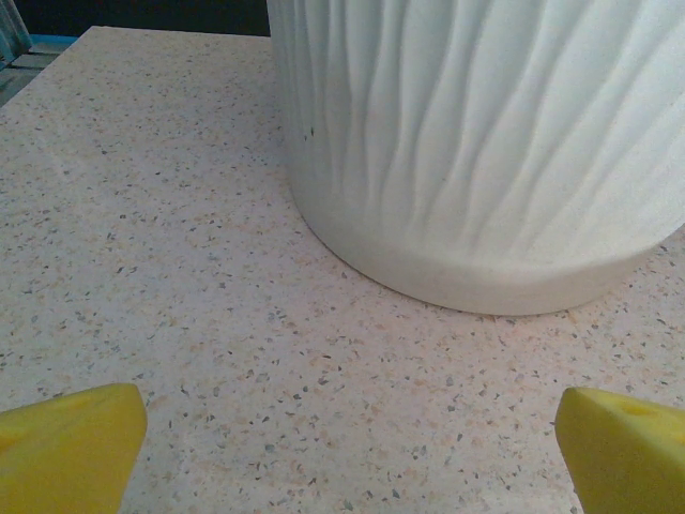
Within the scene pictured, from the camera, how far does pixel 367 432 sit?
15.9cm

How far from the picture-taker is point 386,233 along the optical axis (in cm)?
17.9

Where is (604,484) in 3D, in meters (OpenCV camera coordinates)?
(0.049, 0.042, 0.077)

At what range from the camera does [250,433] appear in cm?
15.6

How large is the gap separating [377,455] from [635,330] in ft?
0.46

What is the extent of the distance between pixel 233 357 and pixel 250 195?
0.346 ft

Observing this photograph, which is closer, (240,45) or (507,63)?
(507,63)

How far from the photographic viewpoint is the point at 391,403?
0.17m

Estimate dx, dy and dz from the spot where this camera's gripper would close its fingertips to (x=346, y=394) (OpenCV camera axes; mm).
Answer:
(0, 22, 76)

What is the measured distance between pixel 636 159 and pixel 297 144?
5.17 inches

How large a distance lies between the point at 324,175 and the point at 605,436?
140 mm

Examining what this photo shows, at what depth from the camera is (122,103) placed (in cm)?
30.6

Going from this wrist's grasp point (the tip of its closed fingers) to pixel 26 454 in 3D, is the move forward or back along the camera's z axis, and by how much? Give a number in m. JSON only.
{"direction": "back", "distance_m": 0.031}

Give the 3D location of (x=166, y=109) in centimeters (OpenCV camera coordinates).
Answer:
(-12.9, -10.8, 30.4)

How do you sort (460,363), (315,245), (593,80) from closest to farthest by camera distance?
(593,80) → (460,363) → (315,245)

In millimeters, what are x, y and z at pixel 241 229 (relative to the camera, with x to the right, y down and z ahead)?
(-55, -15, 227)

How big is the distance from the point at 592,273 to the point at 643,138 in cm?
7.4

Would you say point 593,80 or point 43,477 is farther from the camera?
point 593,80

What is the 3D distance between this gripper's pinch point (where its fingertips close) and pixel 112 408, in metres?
0.05

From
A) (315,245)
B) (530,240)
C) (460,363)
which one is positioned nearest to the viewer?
(530,240)

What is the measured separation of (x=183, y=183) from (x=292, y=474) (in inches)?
6.99

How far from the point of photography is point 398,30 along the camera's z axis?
0.383 feet

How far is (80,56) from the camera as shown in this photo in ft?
1.16

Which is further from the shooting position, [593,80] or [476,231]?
[476,231]

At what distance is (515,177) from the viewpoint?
0.14 m

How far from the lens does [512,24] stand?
0.10 m

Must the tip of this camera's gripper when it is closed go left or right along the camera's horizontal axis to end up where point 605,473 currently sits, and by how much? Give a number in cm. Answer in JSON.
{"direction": "right", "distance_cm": 4.7}
